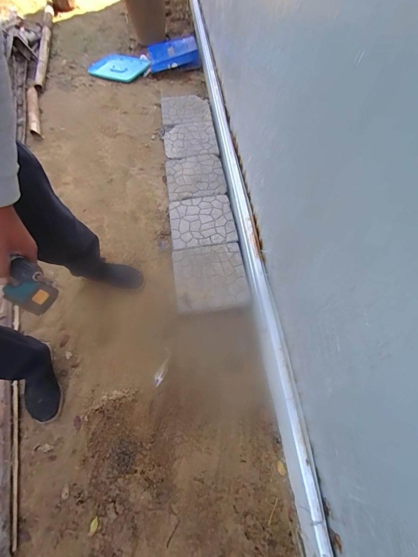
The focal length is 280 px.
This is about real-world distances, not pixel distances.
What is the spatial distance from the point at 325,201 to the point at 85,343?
1124 mm

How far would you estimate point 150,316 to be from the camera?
1.14 meters

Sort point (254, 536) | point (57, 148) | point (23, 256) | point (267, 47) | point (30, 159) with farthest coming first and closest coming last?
1. point (57, 148)
2. point (267, 47)
3. point (254, 536)
4. point (30, 159)
5. point (23, 256)

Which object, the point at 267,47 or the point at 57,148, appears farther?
the point at 57,148

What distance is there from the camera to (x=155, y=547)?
810mm

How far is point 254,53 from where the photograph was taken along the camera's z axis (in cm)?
129.4

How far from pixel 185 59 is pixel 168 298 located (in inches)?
83.88

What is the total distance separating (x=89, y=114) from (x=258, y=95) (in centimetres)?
120.4

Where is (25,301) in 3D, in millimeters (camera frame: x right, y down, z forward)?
(-428, 53, 655)

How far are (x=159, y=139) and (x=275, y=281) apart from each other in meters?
1.13

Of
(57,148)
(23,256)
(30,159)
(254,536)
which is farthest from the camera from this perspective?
(57,148)

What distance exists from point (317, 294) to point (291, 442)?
0.67 m

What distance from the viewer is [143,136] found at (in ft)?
5.89

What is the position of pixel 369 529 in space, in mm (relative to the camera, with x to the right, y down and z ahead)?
(313, 490, 546)

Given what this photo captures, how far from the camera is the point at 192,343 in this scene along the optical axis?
107.5cm

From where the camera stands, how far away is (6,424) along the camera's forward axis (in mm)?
935

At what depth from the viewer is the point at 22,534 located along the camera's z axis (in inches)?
32.07

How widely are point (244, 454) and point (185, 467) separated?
193 millimetres

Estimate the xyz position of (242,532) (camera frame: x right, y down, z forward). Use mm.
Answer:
(96, 738, 812)

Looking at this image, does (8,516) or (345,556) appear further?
(8,516)

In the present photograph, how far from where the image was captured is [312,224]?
124.1cm

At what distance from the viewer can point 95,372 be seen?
1.05 metres

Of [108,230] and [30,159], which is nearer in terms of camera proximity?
[30,159]
